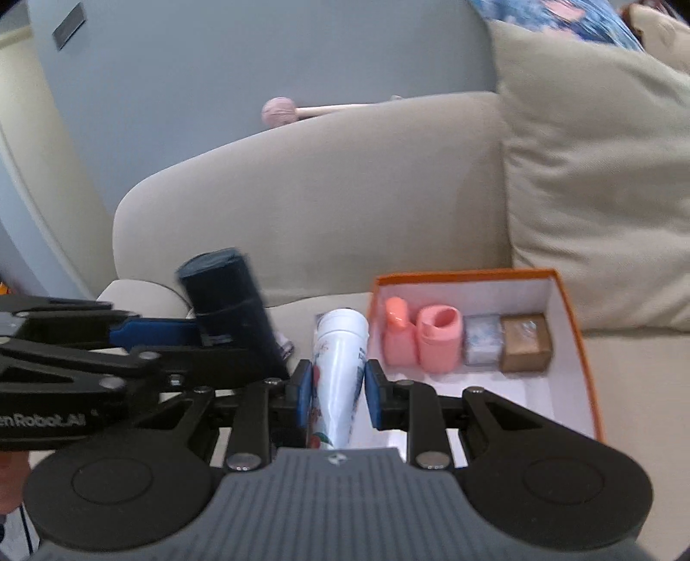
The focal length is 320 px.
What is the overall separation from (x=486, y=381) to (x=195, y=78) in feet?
2.91

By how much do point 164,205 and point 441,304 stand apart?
618 mm

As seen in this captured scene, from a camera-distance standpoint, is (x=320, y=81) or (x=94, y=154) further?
(x=94, y=154)

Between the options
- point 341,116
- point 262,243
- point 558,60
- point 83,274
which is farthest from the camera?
point 83,274

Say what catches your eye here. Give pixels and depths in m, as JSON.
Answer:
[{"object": "silvery cube", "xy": [482, 339], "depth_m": 0.357}, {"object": "brown cube", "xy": [526, 343], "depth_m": 0.323}, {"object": "orange box", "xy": [578, 341], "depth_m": 0.249}, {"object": "pink bottle", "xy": [399, 337], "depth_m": 0.369}, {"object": "pink cup", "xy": [440, 339], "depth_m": 0.340}]

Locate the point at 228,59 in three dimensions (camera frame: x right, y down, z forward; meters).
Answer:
(-0.259, -0.549, 0.583)

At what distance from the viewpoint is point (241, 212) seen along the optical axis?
1.932 ft

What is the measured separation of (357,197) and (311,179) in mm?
88

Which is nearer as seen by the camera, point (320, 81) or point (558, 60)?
point (558, 60)

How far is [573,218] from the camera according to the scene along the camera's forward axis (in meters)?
0.33

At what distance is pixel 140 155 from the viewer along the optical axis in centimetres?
78.8

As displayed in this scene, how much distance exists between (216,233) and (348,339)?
558 millimetres

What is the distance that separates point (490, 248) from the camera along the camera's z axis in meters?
0.48

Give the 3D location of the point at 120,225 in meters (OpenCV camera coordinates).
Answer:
(-0.581, -0.170, 0.698)

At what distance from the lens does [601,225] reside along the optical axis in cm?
30.9

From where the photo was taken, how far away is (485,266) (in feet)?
1.64

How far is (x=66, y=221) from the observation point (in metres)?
0.88

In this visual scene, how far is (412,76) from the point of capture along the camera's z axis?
0.54 meters
